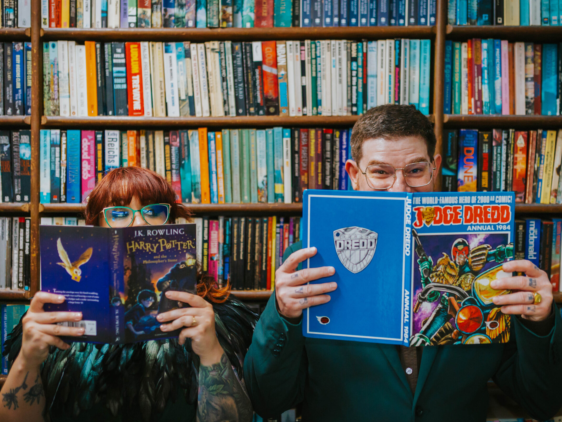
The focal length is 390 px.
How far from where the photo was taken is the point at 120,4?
5.45ft

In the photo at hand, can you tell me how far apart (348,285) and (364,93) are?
3.61ft

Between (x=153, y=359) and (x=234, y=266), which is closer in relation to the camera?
(x=153, y=359)

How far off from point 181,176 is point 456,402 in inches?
51.3

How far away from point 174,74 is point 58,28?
51cm

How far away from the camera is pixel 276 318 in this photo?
0.84 metres

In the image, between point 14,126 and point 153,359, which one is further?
point 14,126

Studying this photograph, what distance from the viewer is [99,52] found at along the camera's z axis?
1678 mm

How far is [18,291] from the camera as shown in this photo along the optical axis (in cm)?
171

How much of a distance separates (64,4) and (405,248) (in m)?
1.74

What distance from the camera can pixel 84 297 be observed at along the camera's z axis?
0.87 m

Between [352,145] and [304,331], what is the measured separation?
0.58 m

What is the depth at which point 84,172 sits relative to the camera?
1.71m

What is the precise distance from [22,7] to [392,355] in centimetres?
196

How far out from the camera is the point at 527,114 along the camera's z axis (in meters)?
1.63

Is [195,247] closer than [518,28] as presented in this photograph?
Yes

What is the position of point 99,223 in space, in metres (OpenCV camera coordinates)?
(-0.51, 0.04, 1.12)

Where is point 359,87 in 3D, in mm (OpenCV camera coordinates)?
(333, -524, 1661)

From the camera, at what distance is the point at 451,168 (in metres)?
1.64

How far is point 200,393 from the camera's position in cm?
98

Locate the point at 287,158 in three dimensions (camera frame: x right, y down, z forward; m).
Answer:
(0.03, -0.23, 1.69)
